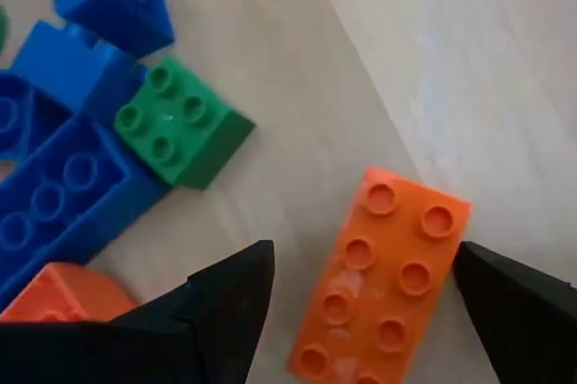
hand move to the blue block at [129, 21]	80 mm to the left, 70 mm up, 33 mm forward
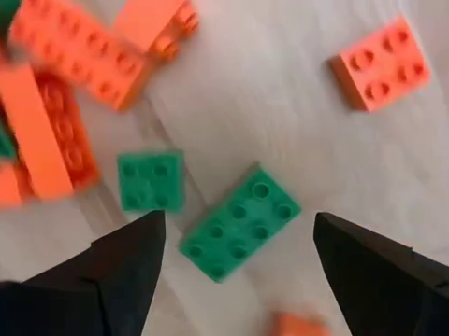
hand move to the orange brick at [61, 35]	84 mm to the left, 65 mm up, 61 mm forward
